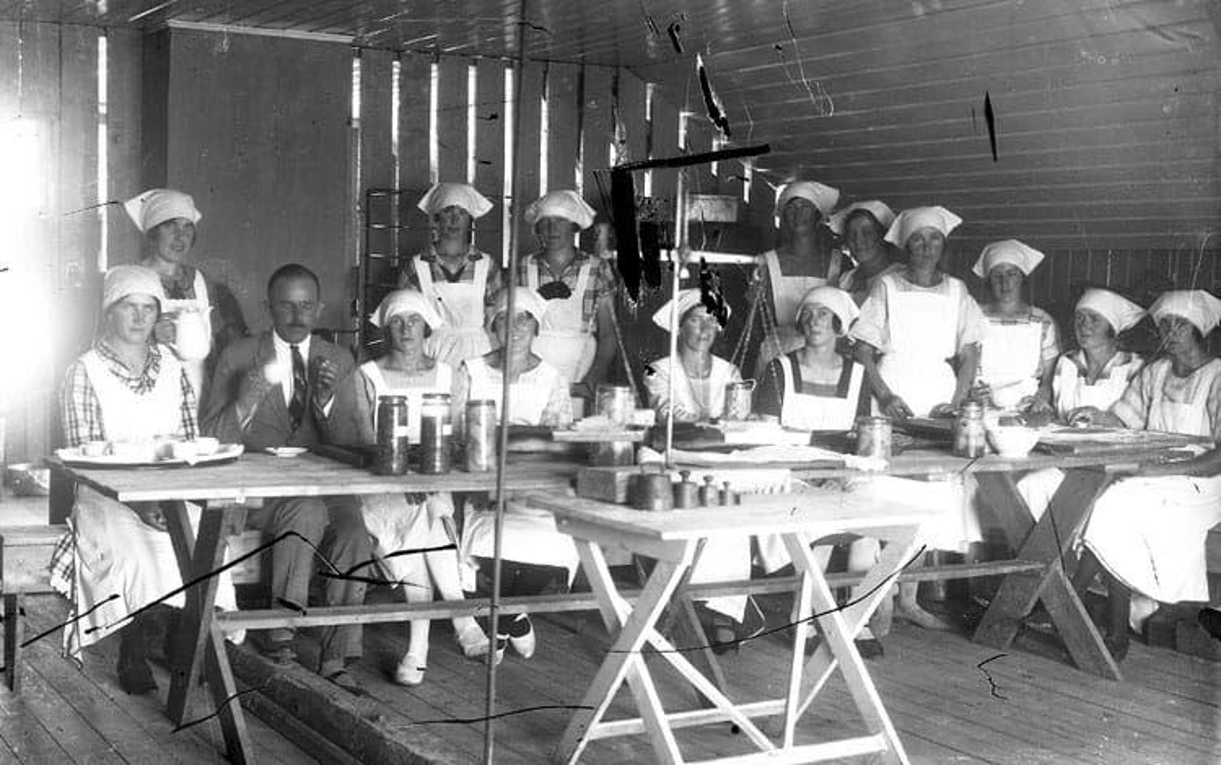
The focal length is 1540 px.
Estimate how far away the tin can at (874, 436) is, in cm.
486.7
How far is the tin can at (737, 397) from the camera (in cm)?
555.1
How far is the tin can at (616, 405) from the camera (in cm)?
496.9
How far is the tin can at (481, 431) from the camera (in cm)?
454.3
